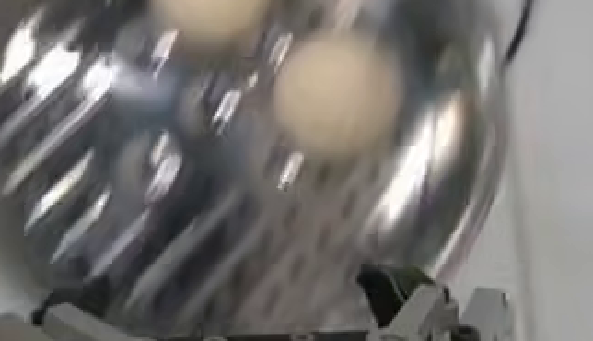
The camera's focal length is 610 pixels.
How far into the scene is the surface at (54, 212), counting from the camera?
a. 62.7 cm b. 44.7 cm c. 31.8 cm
c
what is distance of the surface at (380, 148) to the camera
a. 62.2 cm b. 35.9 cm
b
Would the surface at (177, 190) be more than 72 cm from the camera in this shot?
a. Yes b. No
b
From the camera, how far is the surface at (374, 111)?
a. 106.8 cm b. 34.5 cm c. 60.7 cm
b
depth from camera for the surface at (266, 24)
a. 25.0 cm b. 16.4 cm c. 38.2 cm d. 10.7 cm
c
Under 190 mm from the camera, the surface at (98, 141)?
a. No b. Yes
a
